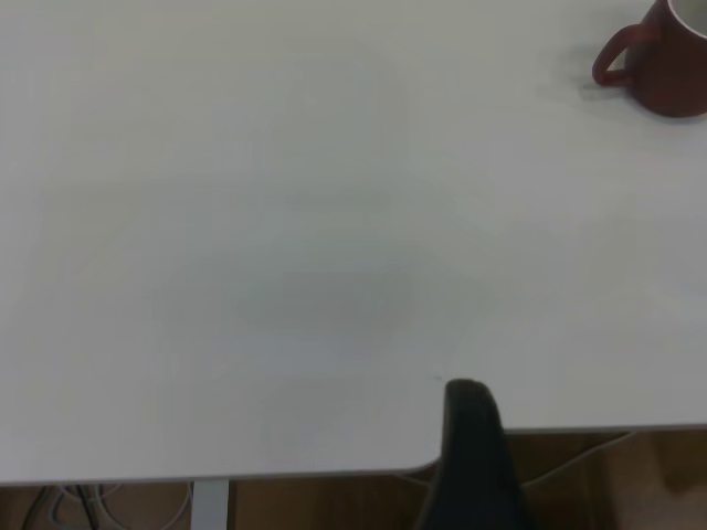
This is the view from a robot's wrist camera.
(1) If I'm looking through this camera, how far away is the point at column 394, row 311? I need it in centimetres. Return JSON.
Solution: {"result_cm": 50.2}
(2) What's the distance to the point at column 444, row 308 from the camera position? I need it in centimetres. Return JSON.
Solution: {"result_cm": 50.5}
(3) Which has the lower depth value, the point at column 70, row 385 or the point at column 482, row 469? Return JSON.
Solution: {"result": "point at column 482, row 469"}
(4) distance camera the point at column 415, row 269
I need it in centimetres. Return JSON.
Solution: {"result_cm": 51.7}
